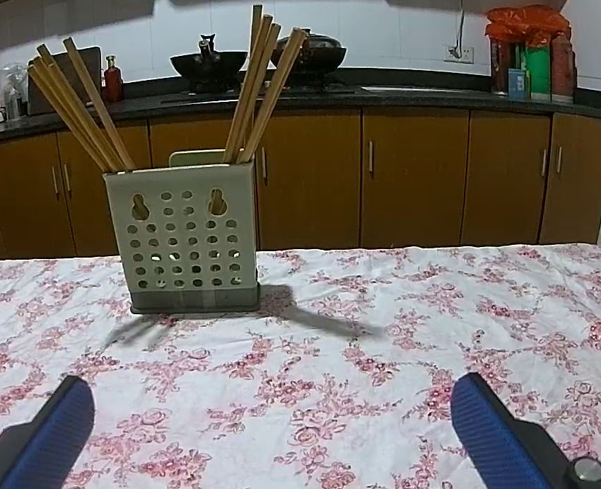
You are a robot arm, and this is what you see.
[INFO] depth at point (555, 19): 167.6 centimeters
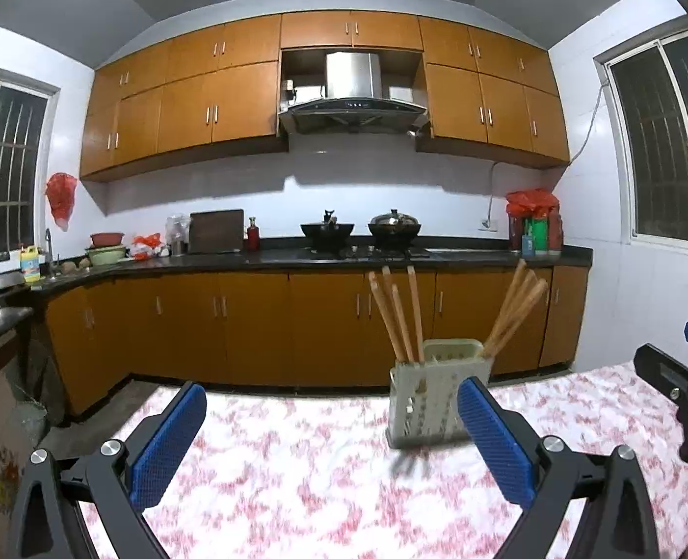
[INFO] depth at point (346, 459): 36.1 centimeters
